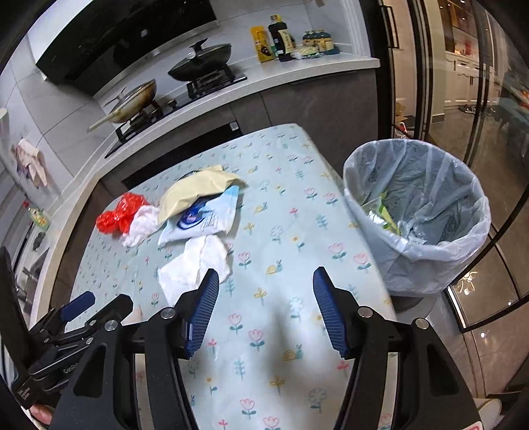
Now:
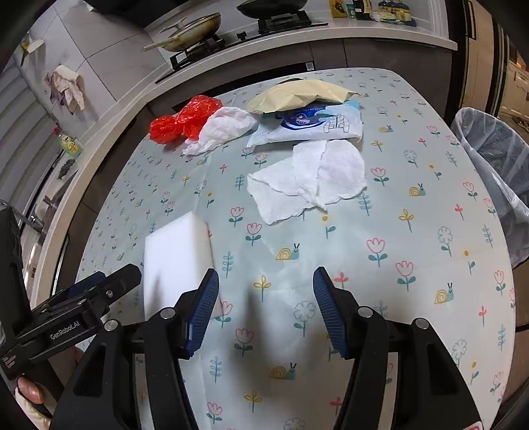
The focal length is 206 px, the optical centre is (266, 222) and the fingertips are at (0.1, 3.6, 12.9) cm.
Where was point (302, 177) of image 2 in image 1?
[189, 270]
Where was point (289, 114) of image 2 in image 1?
[182, 213]
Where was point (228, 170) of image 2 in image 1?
[150, 263]
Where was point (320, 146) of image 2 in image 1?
[200, 242]
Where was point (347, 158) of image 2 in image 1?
[216, 251]
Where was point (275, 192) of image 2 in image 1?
[175, 282]
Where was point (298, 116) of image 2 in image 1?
[188, 214]
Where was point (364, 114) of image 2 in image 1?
[246, 195]
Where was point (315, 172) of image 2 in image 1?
[197, 265]
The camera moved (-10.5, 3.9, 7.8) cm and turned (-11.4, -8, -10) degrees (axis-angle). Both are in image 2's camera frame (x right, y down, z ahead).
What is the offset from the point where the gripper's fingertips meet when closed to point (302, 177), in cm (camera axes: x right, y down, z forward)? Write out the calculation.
Same point in image 1: (189, 270)
Lens distortion: too large to triangulate
Depth ~ 19.3 cm
Right of the camera ~ 3.5 cm
Down from the camera ~ -4.4 cm
From the fingertips = (right, down, depth) - fingertips = (3.5, -4.4, 19.3) - (0.1, 3.6, 12.9) = (3.4, -8.0, 6.4) cm
Between the fingers? no
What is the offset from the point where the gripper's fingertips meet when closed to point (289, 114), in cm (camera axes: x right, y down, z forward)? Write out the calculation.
Same point in image 1: (182, 213)
Lens distortion: too large to triangulate
Depth ~ 22.7 cm
Right of the camera ~ 2.9 cm
Down from the camera ~ -13.3 cm
From the fingertips = (right, down, depth) - fingertips = (2.9, -13.3, 22.7) - (0.1, 3.6, 12.9) = (2.8, -16.9, 9.8) cm
Between the fingers? no
